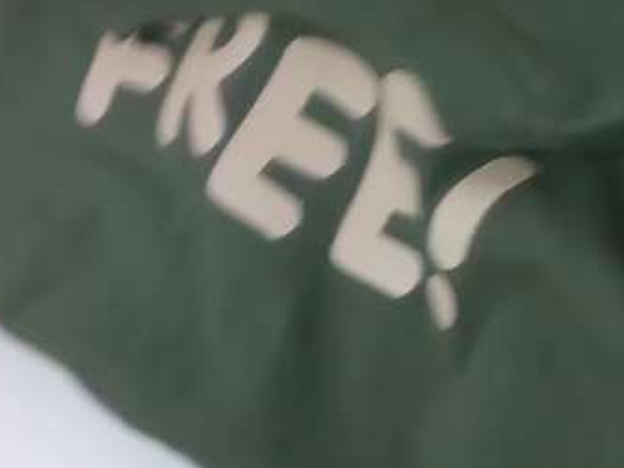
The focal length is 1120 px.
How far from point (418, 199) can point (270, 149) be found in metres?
0.05

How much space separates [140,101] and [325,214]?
8.6 centimetres

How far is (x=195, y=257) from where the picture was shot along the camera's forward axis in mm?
324

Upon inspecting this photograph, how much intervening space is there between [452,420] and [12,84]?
21.0 centimetres

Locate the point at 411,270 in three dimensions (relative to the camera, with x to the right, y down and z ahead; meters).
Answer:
(0.025, 0.009, 0.278)

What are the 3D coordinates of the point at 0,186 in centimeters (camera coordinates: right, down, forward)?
(-10.0, -1.5, 38.1)

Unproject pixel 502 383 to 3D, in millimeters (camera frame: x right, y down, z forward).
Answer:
(44, 34, 255)

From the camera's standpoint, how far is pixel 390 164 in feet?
0.94

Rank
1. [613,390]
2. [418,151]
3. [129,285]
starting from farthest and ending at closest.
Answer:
[129,285], [418,151], [613,390]

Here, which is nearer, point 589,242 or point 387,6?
point 589,242

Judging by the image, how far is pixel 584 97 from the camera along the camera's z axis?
260 millimetres

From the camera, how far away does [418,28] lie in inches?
11.43

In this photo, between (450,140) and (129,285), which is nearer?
(450,140)

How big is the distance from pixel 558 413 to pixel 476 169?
63 millimetres

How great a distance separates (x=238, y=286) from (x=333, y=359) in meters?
0.04

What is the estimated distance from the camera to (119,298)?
13.38 inches

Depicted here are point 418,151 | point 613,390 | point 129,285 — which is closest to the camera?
point 613,390

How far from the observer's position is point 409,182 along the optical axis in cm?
28.3

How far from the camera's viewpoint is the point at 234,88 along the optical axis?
32.7 cm

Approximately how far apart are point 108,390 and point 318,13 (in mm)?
123

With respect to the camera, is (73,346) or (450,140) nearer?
(450,140)

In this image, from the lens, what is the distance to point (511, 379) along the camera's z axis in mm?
254

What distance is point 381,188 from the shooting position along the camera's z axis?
0.29m
